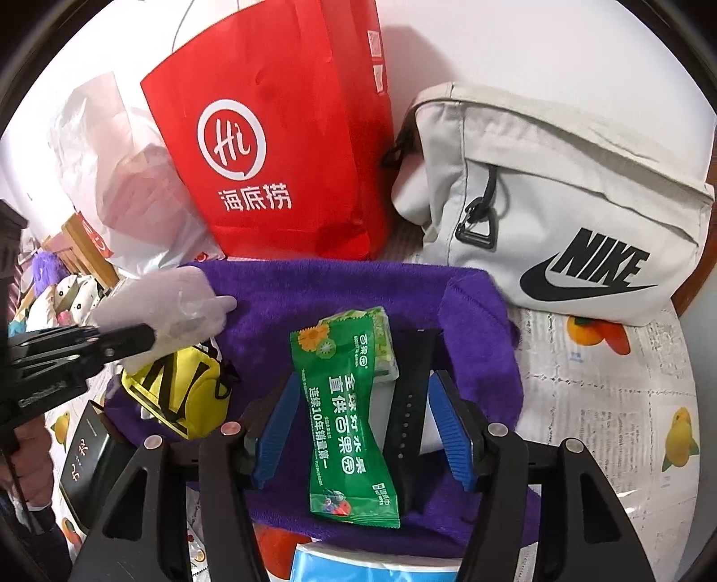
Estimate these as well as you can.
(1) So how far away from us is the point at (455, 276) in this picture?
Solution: 8.3 inches
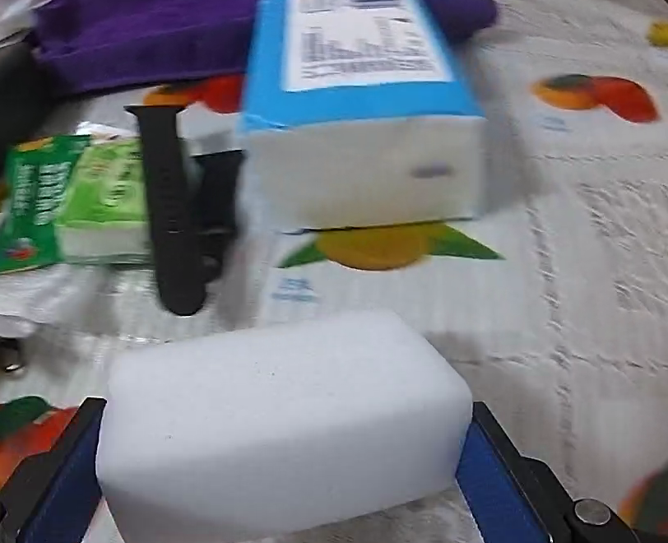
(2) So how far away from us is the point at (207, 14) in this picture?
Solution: 15.6 inches
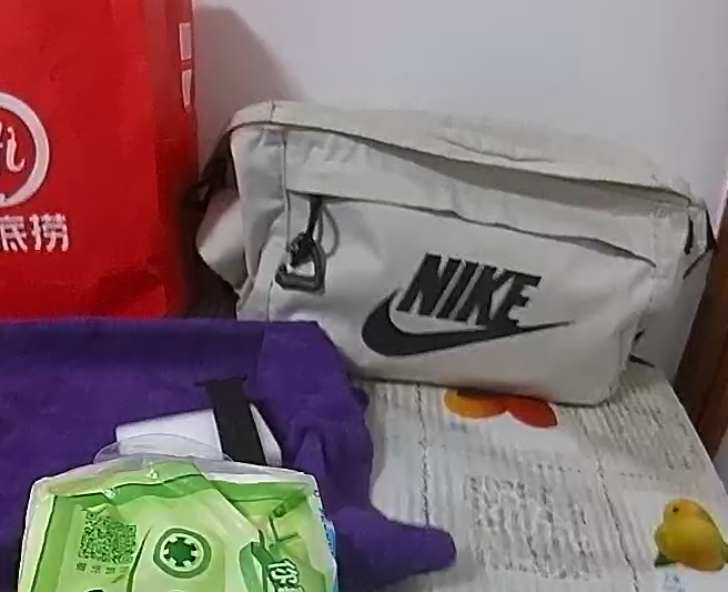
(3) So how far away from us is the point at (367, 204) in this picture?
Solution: 17.5 inches
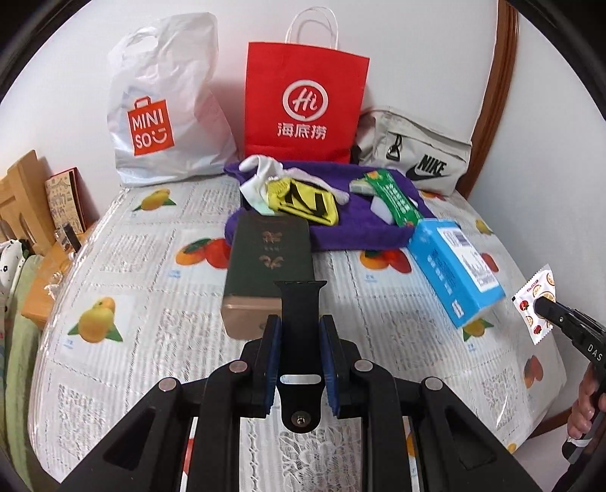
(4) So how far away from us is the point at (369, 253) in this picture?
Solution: 12.6 inches
